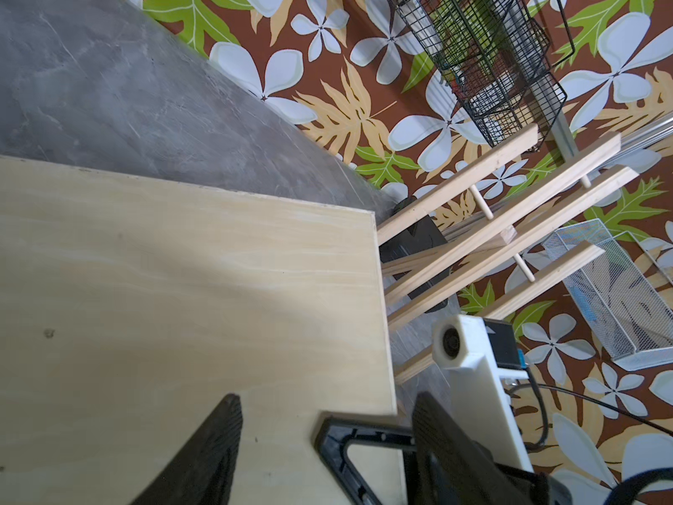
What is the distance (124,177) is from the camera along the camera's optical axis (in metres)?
0.160

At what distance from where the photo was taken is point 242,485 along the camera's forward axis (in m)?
0.130

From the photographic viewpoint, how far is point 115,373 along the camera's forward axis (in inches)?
5.05

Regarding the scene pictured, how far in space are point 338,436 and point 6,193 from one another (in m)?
0.205

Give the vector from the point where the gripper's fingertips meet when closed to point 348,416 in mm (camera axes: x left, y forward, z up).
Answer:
(-9, 59, -34)

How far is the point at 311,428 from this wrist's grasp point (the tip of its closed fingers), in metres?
0.063

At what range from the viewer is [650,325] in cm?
60.6

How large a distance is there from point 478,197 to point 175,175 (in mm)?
354

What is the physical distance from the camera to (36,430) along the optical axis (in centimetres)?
11.3

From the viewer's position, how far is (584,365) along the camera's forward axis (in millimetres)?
661

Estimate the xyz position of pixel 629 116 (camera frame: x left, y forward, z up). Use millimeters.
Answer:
(-673, 669, 293)

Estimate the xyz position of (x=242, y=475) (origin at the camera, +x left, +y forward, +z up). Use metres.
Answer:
(0.044, 0.131, -0.097)

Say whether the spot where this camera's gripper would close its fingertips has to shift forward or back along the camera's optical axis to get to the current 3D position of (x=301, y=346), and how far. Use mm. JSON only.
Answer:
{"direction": "forward", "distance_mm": 64}

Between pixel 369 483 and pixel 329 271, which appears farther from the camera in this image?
pixel 329 271

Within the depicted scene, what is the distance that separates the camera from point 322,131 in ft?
2.153

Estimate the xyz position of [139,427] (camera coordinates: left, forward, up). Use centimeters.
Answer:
(8.9, 12.5, -7.4)

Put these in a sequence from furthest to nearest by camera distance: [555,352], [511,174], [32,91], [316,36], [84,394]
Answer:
[511,174] → [555,352] → [316,36] → [32,91] → [84,394]

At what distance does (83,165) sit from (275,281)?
0.275 m

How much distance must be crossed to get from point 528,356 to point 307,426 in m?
0.800

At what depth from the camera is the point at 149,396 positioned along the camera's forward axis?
13.0 cm

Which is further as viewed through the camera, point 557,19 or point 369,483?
point 557,19

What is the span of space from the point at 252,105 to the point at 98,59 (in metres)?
0.232

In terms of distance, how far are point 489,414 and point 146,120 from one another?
0.458 m

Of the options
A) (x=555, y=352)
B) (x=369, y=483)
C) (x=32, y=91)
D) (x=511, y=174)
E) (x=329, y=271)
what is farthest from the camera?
(x=511, y=174)

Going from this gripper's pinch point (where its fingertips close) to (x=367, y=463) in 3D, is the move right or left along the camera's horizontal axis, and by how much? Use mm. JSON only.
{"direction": "right", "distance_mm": 19}

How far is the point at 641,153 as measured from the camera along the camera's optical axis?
2.329ft

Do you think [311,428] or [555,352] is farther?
[555,352]
